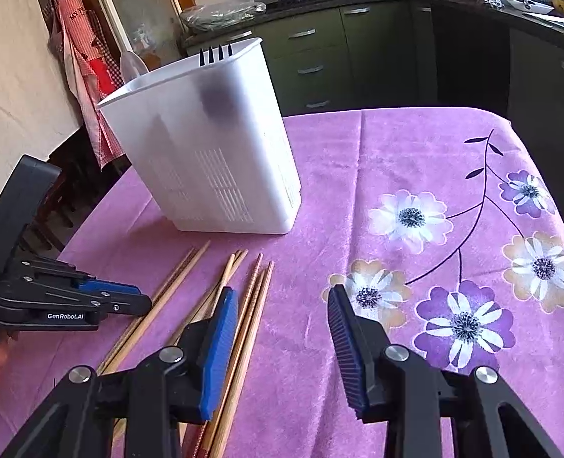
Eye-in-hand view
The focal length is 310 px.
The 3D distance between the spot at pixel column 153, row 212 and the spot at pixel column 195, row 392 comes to 0.331m.
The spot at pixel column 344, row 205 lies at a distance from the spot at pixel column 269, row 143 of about 0.100m.
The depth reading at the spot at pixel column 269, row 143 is 0.214m.
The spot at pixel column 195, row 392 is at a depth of 0.068m.
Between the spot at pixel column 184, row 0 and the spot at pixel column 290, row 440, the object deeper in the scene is the spot at pixel column 184, row 0.
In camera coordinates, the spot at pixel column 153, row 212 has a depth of 0.362m.
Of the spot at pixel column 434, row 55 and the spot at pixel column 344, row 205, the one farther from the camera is the spot at pixel column 434, row 55.
